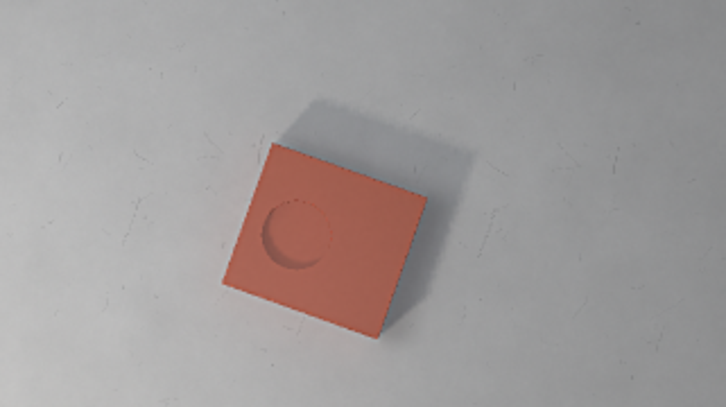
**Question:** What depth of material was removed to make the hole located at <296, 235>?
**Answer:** around 0.4 cm

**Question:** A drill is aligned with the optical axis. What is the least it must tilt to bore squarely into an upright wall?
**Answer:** around 83 degrees

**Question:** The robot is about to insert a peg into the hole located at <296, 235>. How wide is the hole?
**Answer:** around 4.3 cm

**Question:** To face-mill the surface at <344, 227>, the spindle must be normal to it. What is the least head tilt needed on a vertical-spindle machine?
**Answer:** around 0 degrees

